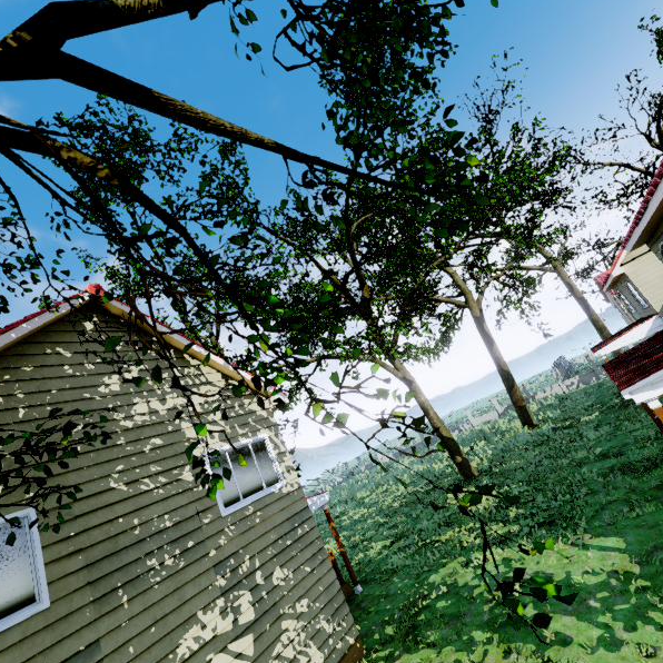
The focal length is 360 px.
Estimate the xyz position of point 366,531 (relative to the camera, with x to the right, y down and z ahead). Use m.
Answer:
(1.78, 10.31, 18.56)

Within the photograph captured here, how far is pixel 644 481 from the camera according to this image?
1021cm

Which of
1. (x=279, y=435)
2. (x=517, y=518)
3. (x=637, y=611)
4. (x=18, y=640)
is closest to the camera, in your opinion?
(x=18, y=640)

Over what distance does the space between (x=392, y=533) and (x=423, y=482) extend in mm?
8400

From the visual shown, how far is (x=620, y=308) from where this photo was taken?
1776 inches

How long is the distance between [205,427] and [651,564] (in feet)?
30.1

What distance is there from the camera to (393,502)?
22.5 meters

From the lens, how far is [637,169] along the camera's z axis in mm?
28015

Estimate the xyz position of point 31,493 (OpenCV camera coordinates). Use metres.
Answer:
(-4.68, 2.52, 5.50)

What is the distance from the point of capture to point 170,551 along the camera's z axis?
6.51 metres

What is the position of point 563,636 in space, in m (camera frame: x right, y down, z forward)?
(3.97, 5.23, 6.24)

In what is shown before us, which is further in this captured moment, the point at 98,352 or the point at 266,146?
the point at 98,352

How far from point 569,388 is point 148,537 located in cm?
3917

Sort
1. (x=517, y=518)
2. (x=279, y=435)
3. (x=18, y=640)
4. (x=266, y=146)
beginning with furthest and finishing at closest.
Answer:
1. (x=517, y=518)
2. (x=279, y=435)
3. (x=18, y=640)
4. (x=266, y=146)

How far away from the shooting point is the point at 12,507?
17.3 feet

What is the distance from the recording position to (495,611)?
756 cm

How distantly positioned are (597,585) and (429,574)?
489 centimetres

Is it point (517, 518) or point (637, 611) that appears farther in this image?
point (517, 518)

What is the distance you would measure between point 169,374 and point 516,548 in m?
10.3

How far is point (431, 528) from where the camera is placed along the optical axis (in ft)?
47.3

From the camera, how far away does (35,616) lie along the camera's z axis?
4.90 m

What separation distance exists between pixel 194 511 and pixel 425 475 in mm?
21342

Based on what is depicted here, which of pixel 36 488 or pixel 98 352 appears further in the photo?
pixel 98 352
